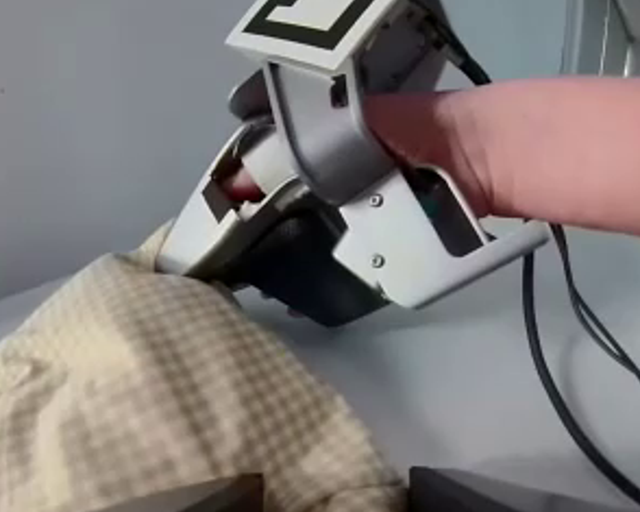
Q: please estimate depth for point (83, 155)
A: About 338 mm.
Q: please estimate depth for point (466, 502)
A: About 58 mm.
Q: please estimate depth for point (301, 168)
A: About 112 mm.
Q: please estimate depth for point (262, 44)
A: About 122 mm.
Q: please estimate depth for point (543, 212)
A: About 121 mm.
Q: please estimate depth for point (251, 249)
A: About 164 mm.
